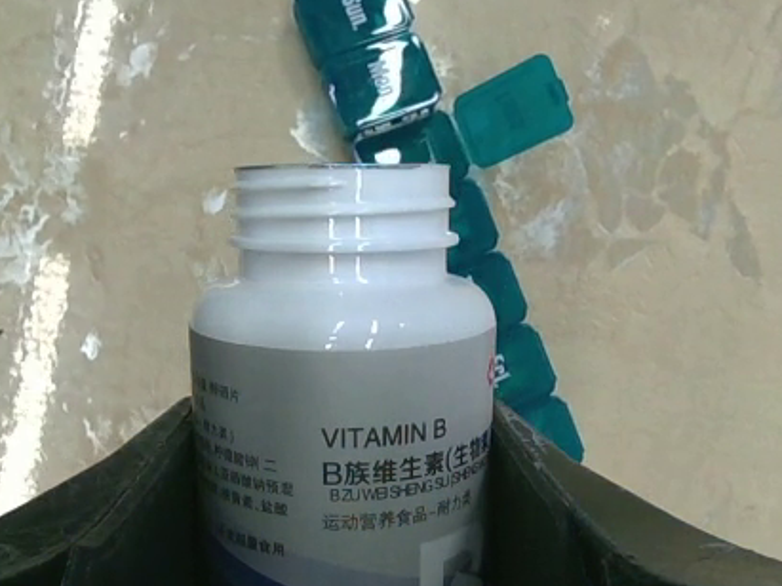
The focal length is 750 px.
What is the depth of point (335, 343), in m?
0.101
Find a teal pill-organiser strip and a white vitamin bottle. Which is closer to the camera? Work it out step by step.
Teal pill-organiser strip: at (351, 14), depth ≈ 26.8 cm
White vitamin bottle: at (343, 360), depth ≈ 10.1 cm
Compare the depths: 10.1 < 26.8
Closer: white vitamin bottle
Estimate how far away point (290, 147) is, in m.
0.287
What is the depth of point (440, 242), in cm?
11.1
